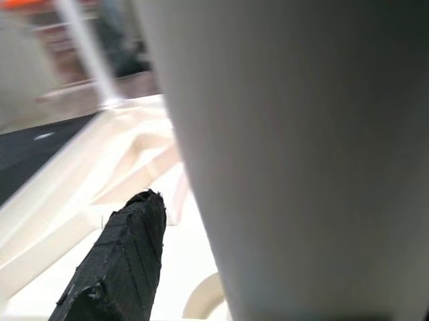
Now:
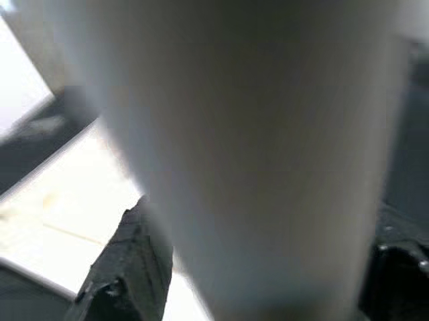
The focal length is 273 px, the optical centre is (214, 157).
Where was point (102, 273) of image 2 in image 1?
on the gripper
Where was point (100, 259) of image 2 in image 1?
on the gripper
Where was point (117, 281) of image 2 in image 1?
on the gripper
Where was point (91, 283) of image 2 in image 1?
on the gripper
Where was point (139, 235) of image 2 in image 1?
on the gripper
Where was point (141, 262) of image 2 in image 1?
on the gripper
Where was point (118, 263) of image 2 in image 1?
on the gripper
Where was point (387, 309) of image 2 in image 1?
out of view
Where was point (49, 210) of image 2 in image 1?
out of view
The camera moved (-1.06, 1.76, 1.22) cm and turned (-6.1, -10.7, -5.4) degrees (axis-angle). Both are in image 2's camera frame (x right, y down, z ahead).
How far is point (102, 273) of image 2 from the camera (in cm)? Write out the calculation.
In image 1: it moves with the camera, so can't triangulate
Depth ~ 6.1 cm
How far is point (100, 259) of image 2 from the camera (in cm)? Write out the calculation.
In image 1: it moves with the camera, so can't triangulate
Depth ~ 6.6 cm
